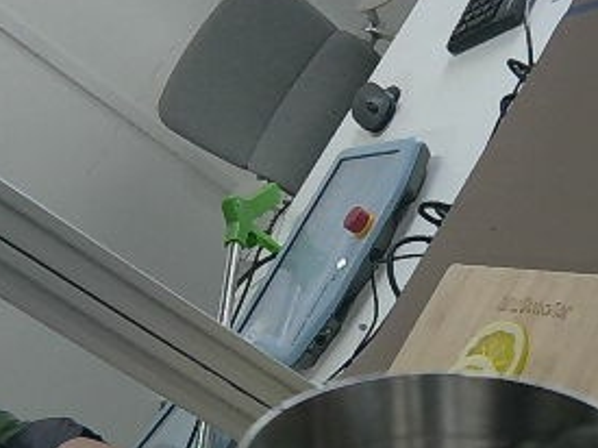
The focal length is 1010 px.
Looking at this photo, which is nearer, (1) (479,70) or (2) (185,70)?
(1) (479,70)

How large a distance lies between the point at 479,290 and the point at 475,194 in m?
0.143

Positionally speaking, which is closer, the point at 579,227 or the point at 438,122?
the point at 579,227

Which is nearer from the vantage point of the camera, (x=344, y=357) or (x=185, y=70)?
(x=344, y=357)

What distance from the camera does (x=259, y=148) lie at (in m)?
2.353

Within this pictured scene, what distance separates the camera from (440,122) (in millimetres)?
1207

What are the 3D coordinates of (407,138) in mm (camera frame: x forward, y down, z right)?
(1161, -99, 125)

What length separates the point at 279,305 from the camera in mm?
1196

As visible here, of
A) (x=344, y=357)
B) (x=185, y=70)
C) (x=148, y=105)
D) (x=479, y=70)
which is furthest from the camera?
(x=148, y=105)

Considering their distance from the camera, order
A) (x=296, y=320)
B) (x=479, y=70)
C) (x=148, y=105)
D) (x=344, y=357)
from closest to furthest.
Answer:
(x=344, y=357) < (x=296, y=320) < (x=479, y=70) < (x=148, y=105)

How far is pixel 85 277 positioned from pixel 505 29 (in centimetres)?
72.8

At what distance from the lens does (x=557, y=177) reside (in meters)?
0.682

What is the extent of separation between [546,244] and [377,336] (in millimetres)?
167

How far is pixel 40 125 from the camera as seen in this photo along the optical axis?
2609 millimetres

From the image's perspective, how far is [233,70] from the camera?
7.776 ft

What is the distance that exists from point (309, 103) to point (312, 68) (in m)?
0.099

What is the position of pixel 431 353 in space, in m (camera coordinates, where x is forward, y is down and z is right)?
(0.647, 0.084, 0.086)

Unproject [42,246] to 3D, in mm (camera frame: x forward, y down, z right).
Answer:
(644, 15, -160)

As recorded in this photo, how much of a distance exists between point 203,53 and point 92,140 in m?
0.469

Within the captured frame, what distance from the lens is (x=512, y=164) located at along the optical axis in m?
0.747

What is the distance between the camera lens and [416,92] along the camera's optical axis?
4.405ft

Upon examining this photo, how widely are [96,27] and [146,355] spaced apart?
2.130 meters

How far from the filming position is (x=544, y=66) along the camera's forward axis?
80.4cm
